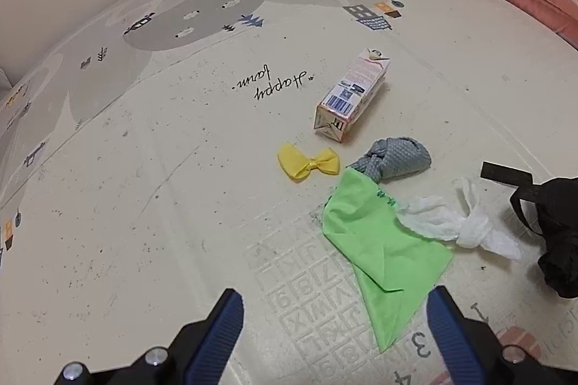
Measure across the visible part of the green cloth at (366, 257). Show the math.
Actual size ≈ 12.3 cm
Opposite edges: (322, 218), (420, 304)
Size in the image = sqrt((420 - 322)^2 + (304 - 218)^2) = 130 px
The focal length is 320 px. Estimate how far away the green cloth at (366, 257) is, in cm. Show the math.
Distance from the camera = focal length * actual size / size in the image = 320 * 12.3 / 130 = 30.3 cm
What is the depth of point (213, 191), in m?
0.333
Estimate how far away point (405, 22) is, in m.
0.463
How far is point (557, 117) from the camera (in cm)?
36.3
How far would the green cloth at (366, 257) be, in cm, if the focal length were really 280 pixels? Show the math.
Distance from the camera = focal length * actual size / size in the image = 280 * 12.3 / 130 = 26.5 cm
